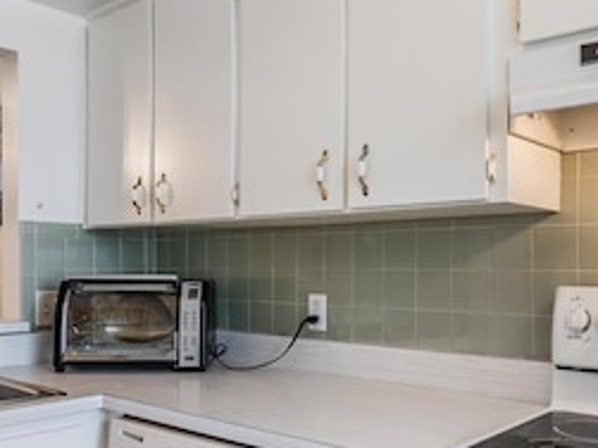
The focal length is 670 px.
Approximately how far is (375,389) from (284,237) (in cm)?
64

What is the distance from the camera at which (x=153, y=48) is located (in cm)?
221

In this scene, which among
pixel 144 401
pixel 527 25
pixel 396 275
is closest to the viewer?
pixel 527 25

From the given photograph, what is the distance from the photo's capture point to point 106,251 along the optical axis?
257 cm

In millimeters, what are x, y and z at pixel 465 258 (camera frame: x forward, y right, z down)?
(1775, 444, 98)

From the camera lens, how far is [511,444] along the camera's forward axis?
1.17 meters

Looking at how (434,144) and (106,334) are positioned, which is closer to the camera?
(434,144)

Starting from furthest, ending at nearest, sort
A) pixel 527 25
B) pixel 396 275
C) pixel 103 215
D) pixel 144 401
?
1. pixel 103 215
2. pixel 396 275
3. pixel 144 401
4. pixel 527 25

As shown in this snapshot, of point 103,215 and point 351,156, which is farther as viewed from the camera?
point 103,215

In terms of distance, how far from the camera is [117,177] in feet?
7.60

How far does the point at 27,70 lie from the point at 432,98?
1500 mm

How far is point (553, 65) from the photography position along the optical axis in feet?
4.37

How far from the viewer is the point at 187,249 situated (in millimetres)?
2532

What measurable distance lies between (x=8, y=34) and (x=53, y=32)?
0.17 m

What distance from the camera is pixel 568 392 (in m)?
1.44

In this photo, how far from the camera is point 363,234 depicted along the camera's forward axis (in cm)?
201

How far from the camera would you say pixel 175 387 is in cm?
182

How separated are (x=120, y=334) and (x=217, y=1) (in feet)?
3.51

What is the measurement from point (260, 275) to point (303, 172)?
24.1 inches

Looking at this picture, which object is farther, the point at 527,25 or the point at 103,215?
the point at 103,215

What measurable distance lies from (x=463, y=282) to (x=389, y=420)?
1.69 ft

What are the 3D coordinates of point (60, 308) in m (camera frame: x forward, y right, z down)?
(2.13, -0.75, 0.28)

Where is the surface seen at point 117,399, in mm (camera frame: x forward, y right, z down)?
(1677, -457, 448)
